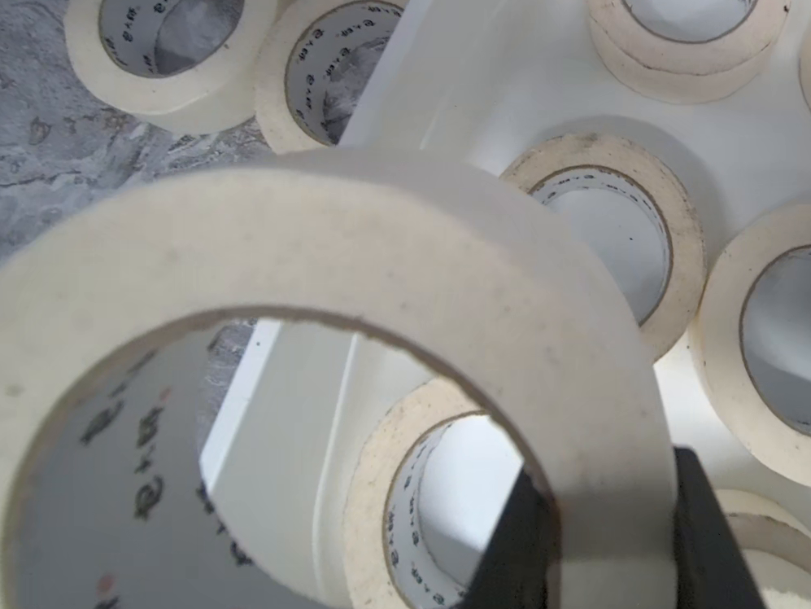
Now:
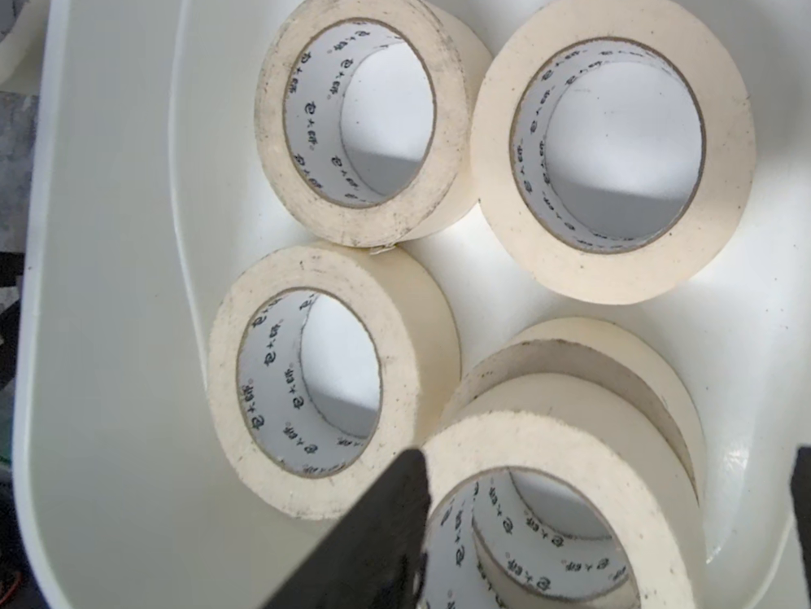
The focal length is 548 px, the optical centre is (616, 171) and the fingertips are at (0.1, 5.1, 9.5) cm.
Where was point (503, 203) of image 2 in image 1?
[728, 371]
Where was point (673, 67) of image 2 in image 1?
out of view
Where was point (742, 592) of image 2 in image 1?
out of view
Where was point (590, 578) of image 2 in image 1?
out of view
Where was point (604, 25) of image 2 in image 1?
out of view
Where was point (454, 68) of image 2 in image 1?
[695, 237]
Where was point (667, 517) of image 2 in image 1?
out of view
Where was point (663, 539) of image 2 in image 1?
out of view
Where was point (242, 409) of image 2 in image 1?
[384, 540]
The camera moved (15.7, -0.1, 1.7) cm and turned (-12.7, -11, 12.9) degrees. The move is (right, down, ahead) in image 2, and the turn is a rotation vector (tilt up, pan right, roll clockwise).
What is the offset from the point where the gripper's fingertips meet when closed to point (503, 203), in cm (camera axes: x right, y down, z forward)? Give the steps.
Match in image 1: (728, 371)
Lens distortion: small
Corrected for the turn = (728, 371) rotated by (12.7, 11, -12.9) degrees = (864, 209)
Parallax in x = 864 - 503 = 361 px
Pixels from centre = 864 - 616 = 248 px
Depth = (focal length × move right - pixels from centre × move ahead) / parallax = (548 × 15.7 - 248 × 1.7) / 361 = (8603.6 - 421.6) / 361 = 8182 / 361 = 22.7 cm
Right of the camera = (x - centre x) × depth / focal length = (503 - 616) × 22.7 / 548 = -4.7 cm
Down from the camera = (y - centre y) × depth / focal length = (203 - 171) × 22.7 / 548 = 1.3 cm
From the fingertips = (right, down, depth) - fingertips = (-4.7, 1.3, 22.7) - (0.1, 5.1, 9.5) = (-4.8, -3.8, 13.2) cm
If I closed now, would that point be between the fingertips? no
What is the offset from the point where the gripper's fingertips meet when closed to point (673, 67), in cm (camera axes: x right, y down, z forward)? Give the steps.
Match in image 1: out of view, so can't triangulate
Depth ≈ 21.2 cm
Right of the camera ≈ 2.2 cm
Down from the camera ≈ -3.7 cm
From the fingertips = (right, down, depth) - fingertips = (2.2, -3.7, 21.2) - (0.1, 5.1, 9.5) = (2.1, -8.8, 11.7) cm
If I closed now, would that point be between the fingertips? no
